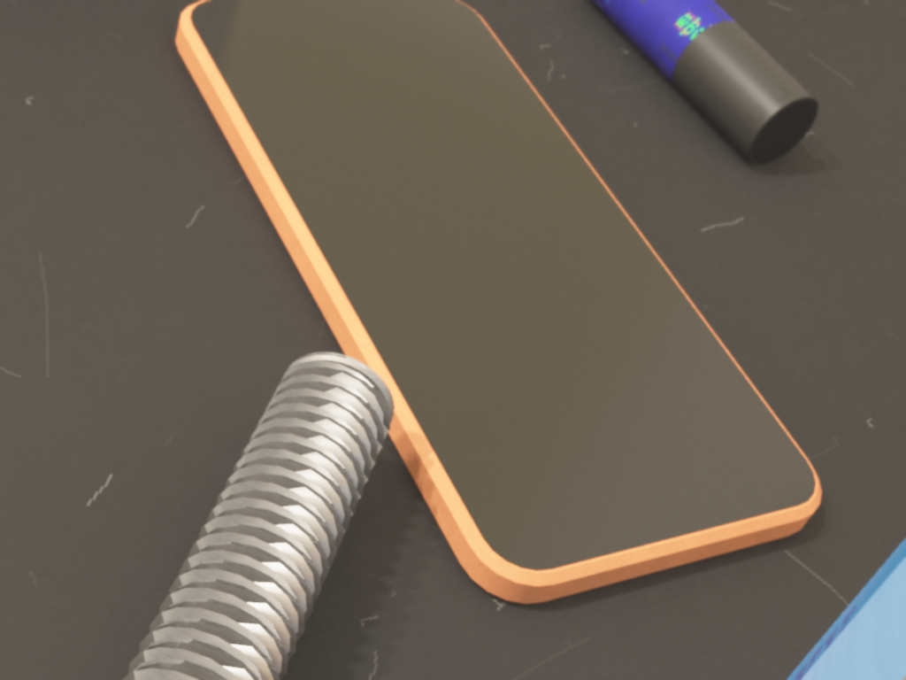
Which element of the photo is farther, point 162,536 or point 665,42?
point 665,42

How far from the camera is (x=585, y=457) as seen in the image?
26.9cm

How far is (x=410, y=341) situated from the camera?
0.28 m

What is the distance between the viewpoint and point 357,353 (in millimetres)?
274

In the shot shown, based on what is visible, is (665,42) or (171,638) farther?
(665,42)

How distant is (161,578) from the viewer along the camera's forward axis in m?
0.23

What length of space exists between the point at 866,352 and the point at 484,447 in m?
0.11

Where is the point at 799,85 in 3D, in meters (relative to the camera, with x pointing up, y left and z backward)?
(0.060, -0.082, -0.359)

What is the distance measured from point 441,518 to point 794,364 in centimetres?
10.0

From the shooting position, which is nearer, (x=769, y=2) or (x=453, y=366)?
(x=453, y=366)

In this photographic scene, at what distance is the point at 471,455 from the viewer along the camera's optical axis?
0.26 m

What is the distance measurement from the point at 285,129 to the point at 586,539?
108mm

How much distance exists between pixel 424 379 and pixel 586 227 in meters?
0.06

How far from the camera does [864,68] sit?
16.51 inches

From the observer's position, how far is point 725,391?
0.29m

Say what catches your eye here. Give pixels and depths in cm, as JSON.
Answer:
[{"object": "phone", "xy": [495, 296], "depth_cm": 29.2}]

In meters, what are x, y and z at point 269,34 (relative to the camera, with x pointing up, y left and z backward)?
(0.066, 0.040, -0.329)

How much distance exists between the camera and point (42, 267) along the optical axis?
27.2 cm
